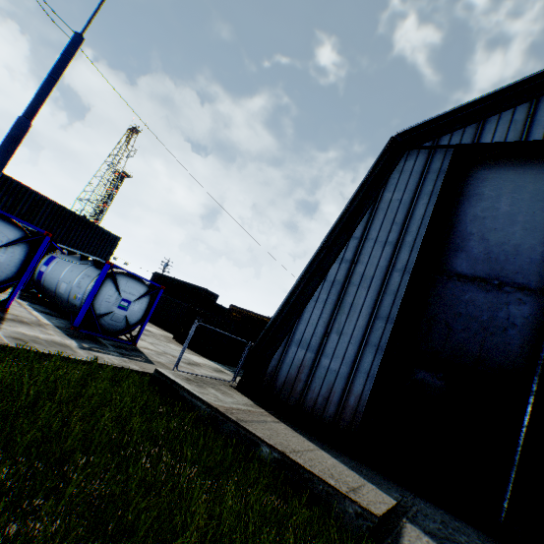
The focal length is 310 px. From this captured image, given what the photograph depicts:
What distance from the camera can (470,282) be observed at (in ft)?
30.9

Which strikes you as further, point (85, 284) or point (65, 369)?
point (85, 284)

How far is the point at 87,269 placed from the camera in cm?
1416

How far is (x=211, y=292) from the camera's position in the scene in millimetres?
41200

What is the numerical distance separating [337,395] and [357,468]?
234cm

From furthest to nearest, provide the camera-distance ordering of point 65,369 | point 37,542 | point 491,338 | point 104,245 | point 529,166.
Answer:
point 104,245, point 529,166, point 491,338, point 65,369, point 37,542

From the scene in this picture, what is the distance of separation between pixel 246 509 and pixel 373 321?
7020 millimetres

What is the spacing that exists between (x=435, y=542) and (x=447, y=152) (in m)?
11.1

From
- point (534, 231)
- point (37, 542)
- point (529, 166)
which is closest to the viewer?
point (37, 542)

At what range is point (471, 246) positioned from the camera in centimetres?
986

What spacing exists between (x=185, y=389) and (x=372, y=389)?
5291mm

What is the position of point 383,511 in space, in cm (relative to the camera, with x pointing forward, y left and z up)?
(536, -198, -426)

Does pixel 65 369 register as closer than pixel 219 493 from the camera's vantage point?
No

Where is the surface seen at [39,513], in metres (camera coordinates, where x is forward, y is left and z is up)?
(3.10, 2.36, -2.47)

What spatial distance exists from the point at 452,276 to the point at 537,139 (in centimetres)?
486

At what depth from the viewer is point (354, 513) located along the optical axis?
525 cm

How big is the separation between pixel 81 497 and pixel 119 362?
7486 millimetres

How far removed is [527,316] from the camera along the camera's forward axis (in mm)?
8369

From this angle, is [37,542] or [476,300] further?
[476,300]

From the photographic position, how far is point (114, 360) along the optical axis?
1022 centimetres

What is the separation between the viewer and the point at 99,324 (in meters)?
13.3

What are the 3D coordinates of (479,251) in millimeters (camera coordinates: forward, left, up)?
(9682, -6406, 600)

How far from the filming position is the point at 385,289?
10.2 meters
